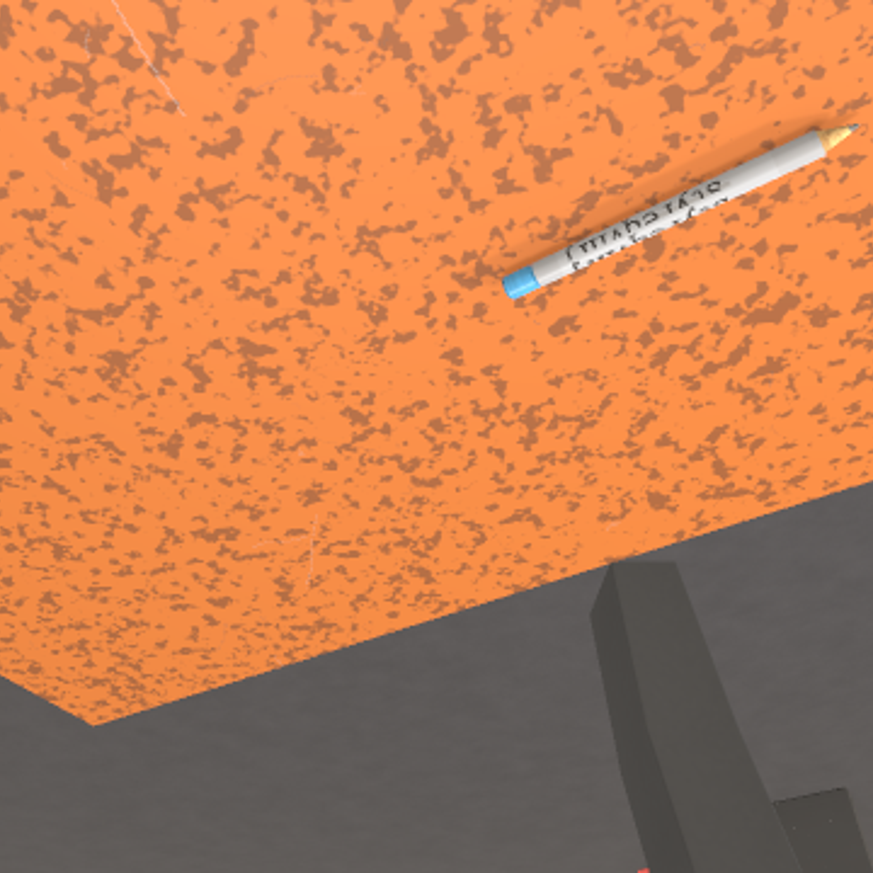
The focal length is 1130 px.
gripper-closest of the spot at pixel 457,575 and the pen:
The pen
gripper-closest of the spot at pixel 379,83 and the spot at pixel 141,631:
The spot at pixel 379,83
